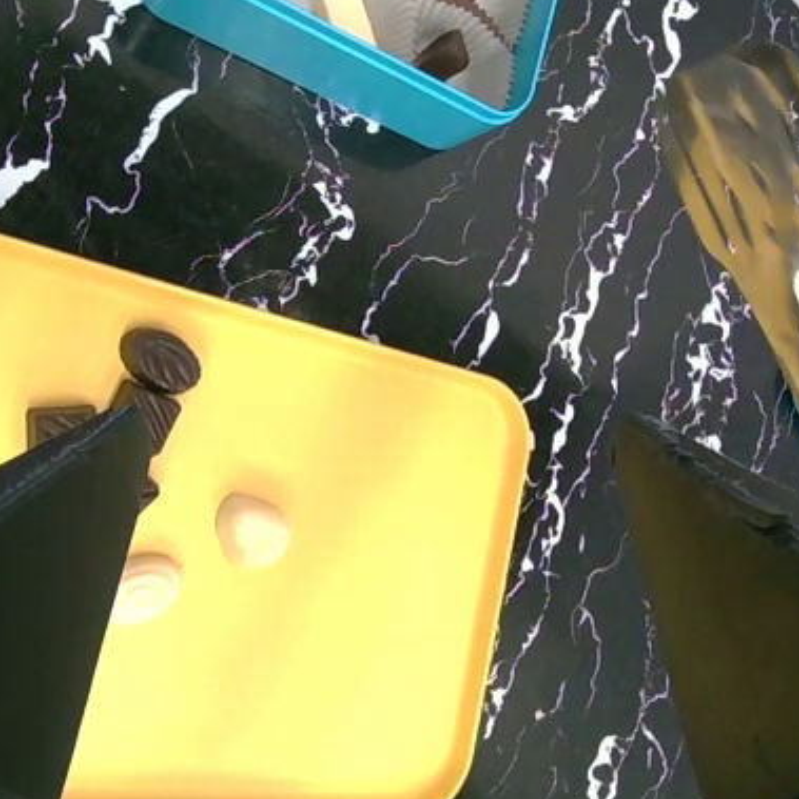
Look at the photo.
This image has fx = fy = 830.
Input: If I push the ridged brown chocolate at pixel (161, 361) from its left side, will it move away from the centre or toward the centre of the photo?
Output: toward the centre
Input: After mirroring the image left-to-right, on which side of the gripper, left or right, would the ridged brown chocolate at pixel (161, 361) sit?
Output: right
